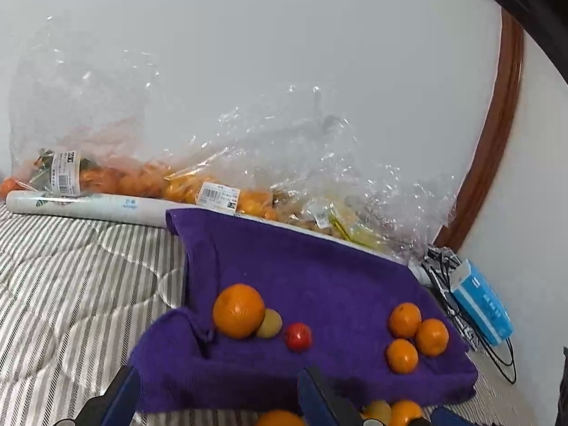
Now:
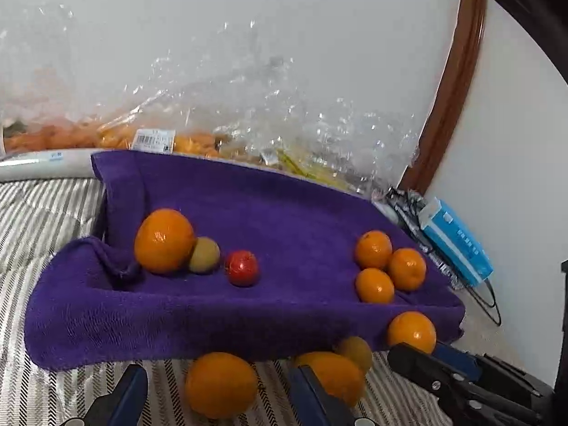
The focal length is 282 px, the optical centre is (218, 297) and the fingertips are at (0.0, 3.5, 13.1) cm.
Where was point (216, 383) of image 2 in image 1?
out of view
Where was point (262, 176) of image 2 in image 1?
[316, 244]
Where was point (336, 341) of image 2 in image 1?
[367, 404]
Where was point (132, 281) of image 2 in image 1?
[211, 343]
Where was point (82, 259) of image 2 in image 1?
[178, 329]
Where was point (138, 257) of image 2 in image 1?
[216, 322]
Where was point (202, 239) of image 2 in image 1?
[269, 311]
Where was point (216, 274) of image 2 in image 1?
[277, 341]
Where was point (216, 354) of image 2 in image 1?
[278, 411]
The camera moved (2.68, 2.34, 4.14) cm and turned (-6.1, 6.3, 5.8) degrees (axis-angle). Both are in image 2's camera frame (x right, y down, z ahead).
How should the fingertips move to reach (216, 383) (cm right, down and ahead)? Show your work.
Same point in image 1: out of view, so can't triangulate
Depth by eye ≈ 11.8 cm
Right of the camera = (x − centre x) × depth / focal length = (216 − 218) × 11.8 / 282 = -0.1 cm
Down from the camera = (y − centre y) × depth / focal length = (383 − 297) × 11.8 / 282 = 3.6 cm
Offset = (right, down, depth) − fingertips = (-0.1, 3.6, 11.8) − (0.0, 3.5, 13.1) = (-0.1, 0.1, -1.3) cm
Would closing now pinch that exact spot? yes
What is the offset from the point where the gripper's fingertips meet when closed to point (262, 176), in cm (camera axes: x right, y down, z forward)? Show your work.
Same point in image 1: (316, 244)
Lens distortion: too large to triangulate
Depth by eye ≈ 29.5 cm
Right of the camera ≈ 4.9 cm
Down from the camera ≈ -13.6 cm
Offset = (right, down, depth) − fingertips = (4.9, -13.6, 29.5) − (0.0, 3.5, 13.1) = (4.9, -17.1, 16.4) cm
Would closing now pinch that exact spot? no
